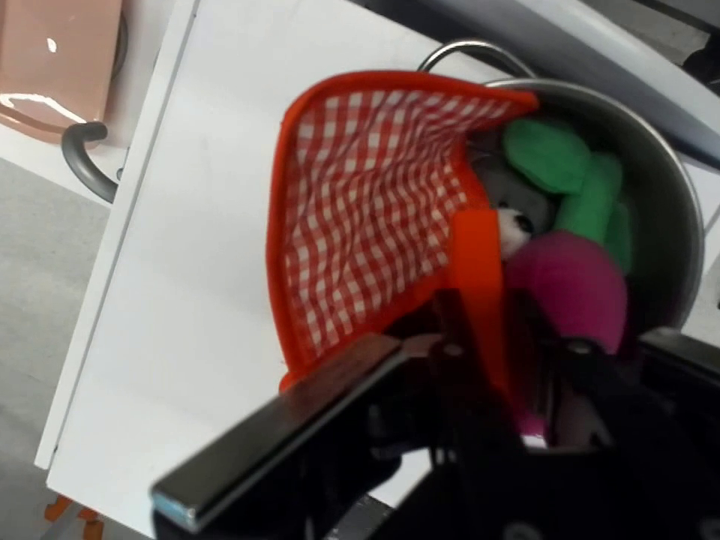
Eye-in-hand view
Operator: whether point [37, 181] is farther from the viewer than the green soft toy at [551, 158]
Yes or no?
Robot: yes
Operator: depth from camera for point [379, 241]
Report lengths in centimeters.
Robot: 19.3
Operator: How far into the scene is the red block at [476, 251], counting from the camera (centimeters)?
Robot: 17.2
Operator: nearer the camera? point [245, 253] or point [361, 223]
Robot: point [361, 223]
